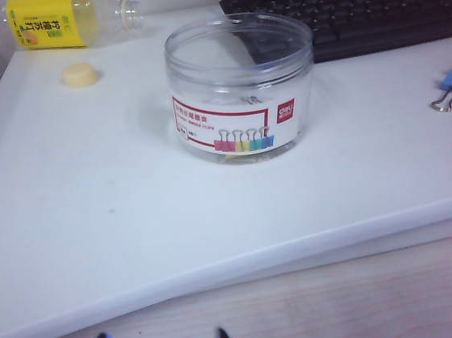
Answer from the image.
Printing this photo line by line beginning at the top, would the yellow-labelled bottle at (56, 19) start printing later than the yellow cap at (80, 74)? Return JSON. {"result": "no"}
After rotating the image 180 degrees, would the yellow cap at (80, 74) be shown higher than the yellow-labelled bottle at (56, 19)? Return JSON. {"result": "yes"}
